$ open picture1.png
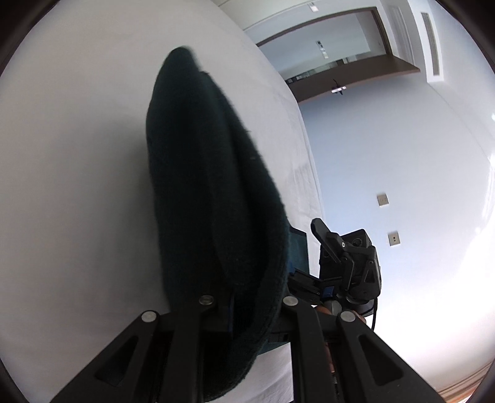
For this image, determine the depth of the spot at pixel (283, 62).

The spot at pixel (283, 62) is at a depth of 251.2 cm.

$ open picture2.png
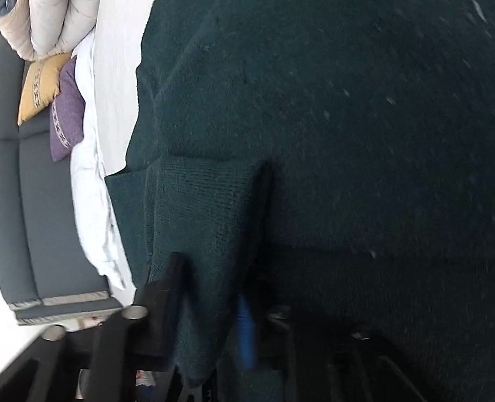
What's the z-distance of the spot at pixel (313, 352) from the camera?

From the lens, the spot at pixel (313, 352) is about 6.5 cm away.

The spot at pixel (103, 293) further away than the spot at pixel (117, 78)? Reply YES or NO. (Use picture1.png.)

NO

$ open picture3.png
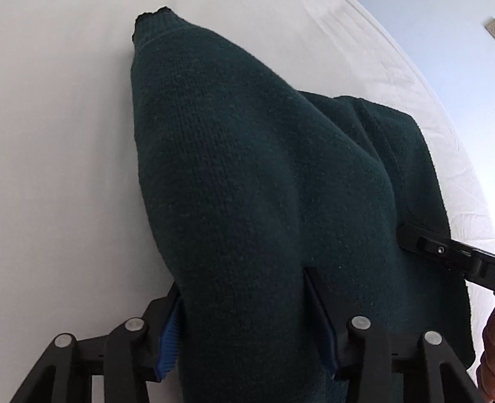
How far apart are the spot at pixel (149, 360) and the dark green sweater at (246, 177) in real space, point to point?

In the real scene, the spot at pixel (149, 360) and the dark green sweater at (246, 177) are separated by 6.6 cm, point to point.

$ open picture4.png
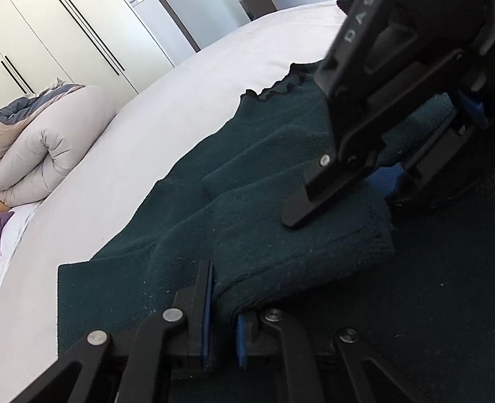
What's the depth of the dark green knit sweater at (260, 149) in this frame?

The depth of the dark green knit sweater at (260, 149) is 18.8 cm.

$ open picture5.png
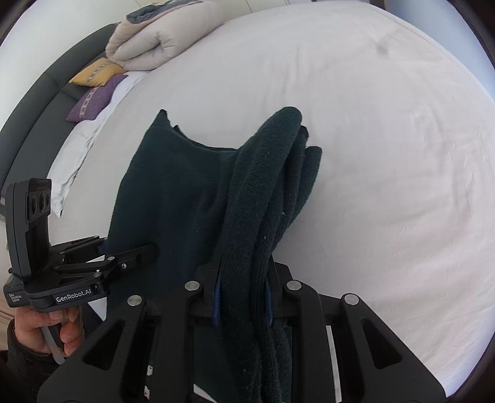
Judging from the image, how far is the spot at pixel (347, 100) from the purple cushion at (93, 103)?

A straight line from the spot at pixel (347, 100) to the purple cushion at (93, 103) would be 126.4 cm long.

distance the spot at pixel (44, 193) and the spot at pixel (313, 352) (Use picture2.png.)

The straight-line distance between the spot at pixel (44, 193) and the spot at pixel (313, 352) is 172.6 cm.

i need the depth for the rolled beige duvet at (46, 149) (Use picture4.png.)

Measured from the camera, the rolled beige duvet at (46, 149) is 70.3 cm away.

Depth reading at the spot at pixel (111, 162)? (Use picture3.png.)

The spot at pixel (111, 162) has a depth from the camera of 12.3 cm.

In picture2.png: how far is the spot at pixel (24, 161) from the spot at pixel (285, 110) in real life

The vector from the spot at pixel (285, 110) to the spot at pixel (24, 161) has a length of 176.8 cm.

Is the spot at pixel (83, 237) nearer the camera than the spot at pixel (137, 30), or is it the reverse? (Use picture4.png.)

Looking at the spot at pixel (83, 237) and the spot at pixel (137, 30), the camera sits closer to the spot at pixel (83, 237).

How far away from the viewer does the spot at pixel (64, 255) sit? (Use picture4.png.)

In camera coordinates, the spot at pixel (64, 255) has a depth of 28.2 cm.

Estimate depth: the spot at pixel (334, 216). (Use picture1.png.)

The spot at pixel (334, 216) sits 140.3 cm from the camera.

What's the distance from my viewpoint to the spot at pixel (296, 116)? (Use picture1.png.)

The distance from the camera to the spot at pixel (296, 116) comes out to 88.0 cm.

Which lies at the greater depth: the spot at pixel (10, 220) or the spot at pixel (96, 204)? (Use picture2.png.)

Ranking the spot at pixel (10, 220) and the spot at pixel (96, 204) by depth, the farther comes out as the spot at pixel (10, 220).

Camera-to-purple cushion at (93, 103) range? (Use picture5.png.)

Measured from the camera, the purple cushion at (93, 103) is 77.2 cm away.

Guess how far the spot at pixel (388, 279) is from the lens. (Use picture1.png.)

The distance from the camera to the spot at pixel (388, 279) comes out to 99.5 cm.

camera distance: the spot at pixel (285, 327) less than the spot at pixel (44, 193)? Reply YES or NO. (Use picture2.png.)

YES

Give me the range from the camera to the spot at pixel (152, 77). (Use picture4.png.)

The distance from the camera to the spot at pixel (152, 77) comes out to 204.9 cm.

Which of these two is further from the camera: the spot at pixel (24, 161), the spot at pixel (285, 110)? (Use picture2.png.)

Measured from the camera, the farther of the spot at pixel (24, 161) and the spot at pixel (285, 110) is the spot at pixel (24, 161).

